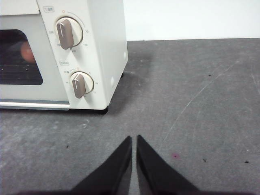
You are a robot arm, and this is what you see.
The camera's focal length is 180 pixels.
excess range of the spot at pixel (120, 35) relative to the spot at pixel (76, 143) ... 3.2 inches
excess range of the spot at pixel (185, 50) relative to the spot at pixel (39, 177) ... 13.0 inches
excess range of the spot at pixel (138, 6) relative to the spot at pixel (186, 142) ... 13.7 inches
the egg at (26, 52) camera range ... 10.3 inches
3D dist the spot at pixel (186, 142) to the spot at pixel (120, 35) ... 9.1 inches
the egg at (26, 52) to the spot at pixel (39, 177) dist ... 6.7 inches
